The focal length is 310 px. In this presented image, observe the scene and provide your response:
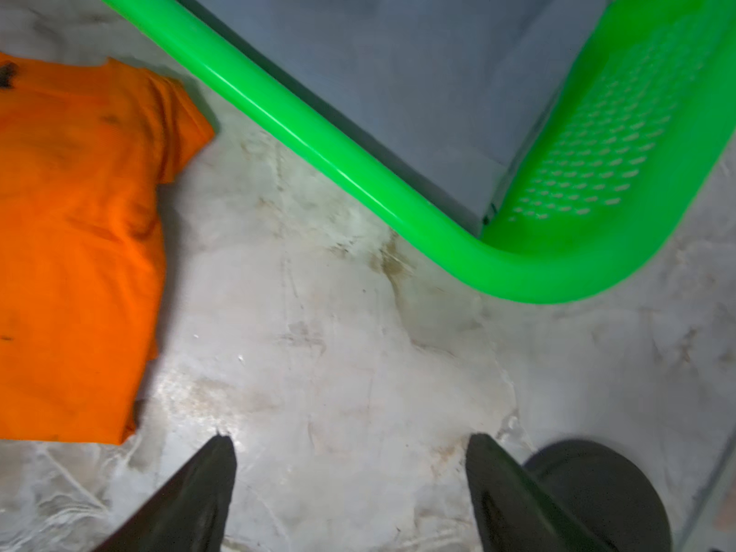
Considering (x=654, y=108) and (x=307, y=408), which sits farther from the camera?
(x=307, y=408)

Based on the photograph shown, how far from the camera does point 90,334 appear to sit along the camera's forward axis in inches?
7.12

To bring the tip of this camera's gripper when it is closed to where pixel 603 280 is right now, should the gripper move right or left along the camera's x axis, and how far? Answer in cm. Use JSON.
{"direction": "right", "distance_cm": 9.8}

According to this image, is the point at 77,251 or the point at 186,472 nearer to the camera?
the point at 186,472

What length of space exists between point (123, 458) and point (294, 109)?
0.758ft

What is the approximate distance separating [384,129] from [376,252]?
90 mm

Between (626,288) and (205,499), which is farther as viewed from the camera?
(626,288)

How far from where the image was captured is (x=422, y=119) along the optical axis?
0.479ft

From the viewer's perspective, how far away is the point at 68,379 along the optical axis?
0.595 ft

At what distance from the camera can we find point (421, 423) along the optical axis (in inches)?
8.48

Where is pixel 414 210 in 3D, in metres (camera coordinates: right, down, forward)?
(0.017, -0.023, 0.120)

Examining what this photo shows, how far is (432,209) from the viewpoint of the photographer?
4.81 inches

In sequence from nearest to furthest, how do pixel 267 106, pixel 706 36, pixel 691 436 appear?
pixel 267 106, pixel 706 36, pixel 691 436

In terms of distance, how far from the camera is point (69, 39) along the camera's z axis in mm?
203

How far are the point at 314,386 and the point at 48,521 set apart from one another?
187mm

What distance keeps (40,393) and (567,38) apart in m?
0.352

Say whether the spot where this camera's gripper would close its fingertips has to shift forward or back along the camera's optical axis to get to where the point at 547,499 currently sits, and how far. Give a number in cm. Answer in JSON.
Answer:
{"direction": "back", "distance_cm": 2.5}

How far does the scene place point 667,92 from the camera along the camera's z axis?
0.512 ft

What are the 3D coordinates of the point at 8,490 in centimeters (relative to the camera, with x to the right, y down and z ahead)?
(-23.2, 12.9, 18.8)

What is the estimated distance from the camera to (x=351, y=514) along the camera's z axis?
0.682 ft

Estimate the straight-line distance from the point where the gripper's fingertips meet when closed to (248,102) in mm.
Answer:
120

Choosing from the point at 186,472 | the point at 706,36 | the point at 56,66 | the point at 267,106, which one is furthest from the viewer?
the point at 56,66

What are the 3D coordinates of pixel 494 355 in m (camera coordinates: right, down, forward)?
(0.088, 0.052, 0.223)

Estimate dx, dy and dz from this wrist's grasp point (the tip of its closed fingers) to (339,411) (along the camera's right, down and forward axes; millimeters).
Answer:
(-15, 35, 114)

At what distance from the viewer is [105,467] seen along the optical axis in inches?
7.66

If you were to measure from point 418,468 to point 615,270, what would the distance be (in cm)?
16.4

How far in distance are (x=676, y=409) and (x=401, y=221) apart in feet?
0.866
